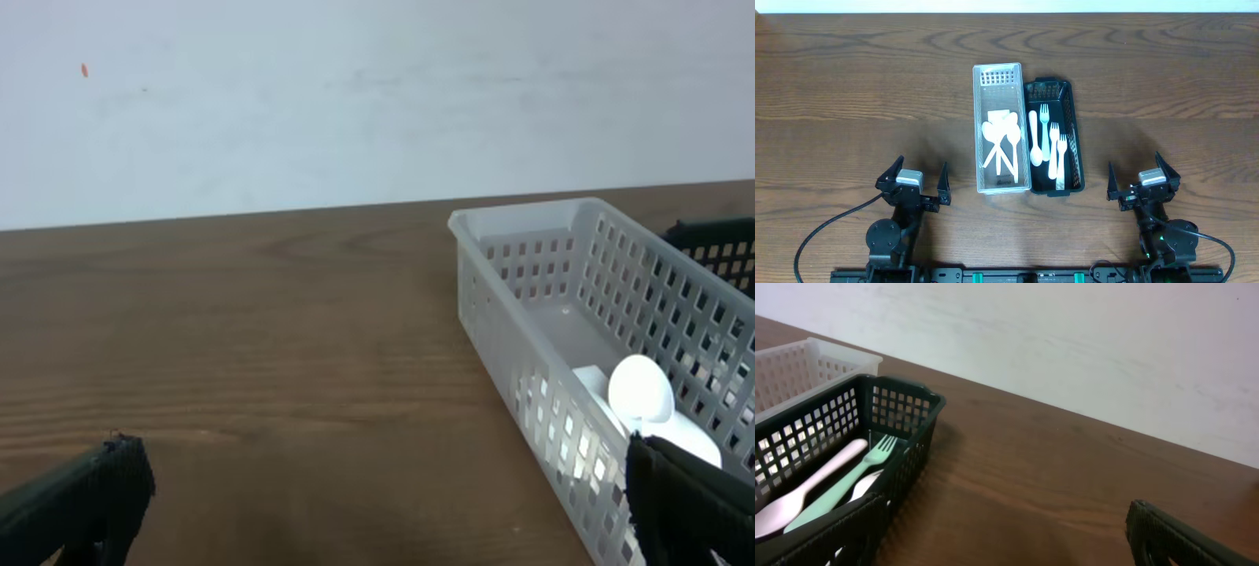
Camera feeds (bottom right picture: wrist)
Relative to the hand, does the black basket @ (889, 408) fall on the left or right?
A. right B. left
B
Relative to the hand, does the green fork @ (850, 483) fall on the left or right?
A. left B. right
A
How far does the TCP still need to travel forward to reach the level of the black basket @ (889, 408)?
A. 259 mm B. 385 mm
A
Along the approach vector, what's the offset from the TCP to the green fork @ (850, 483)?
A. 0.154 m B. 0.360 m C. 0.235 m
A
